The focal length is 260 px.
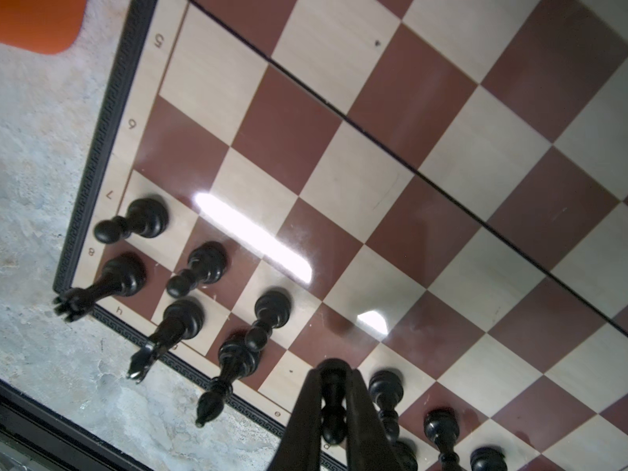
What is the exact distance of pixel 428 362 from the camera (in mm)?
115

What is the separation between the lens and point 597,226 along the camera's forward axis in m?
0.087

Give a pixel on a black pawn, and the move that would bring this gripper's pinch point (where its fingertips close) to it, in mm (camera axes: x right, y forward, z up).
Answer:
(332, 407), offset (1, -9, -3)

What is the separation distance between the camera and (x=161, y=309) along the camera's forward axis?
133 millimetres

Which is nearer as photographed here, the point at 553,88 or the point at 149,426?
the point at 553,88

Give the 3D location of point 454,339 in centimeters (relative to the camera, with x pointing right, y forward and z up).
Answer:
(6.0, 10.9, -4.1)

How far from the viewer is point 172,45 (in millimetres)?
96

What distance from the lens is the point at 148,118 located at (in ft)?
0.346

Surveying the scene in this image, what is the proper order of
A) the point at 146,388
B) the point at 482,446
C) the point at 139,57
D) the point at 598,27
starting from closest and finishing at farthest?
the point at 598,27 < the point at 139,57 < the point at 482,446 < the point at 146,388

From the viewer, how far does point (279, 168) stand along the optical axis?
0.333 feet

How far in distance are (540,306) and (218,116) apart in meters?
0.141

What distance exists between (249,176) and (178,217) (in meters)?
0.037

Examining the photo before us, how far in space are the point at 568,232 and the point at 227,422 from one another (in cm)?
20.2

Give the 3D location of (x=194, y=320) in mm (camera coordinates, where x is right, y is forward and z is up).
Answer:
(-54, 125, -36)

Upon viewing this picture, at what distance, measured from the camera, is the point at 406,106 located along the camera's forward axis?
0.087 meters

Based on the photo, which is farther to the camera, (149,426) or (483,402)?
(149,426)

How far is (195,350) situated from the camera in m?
0.137

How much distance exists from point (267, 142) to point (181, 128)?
0.034m
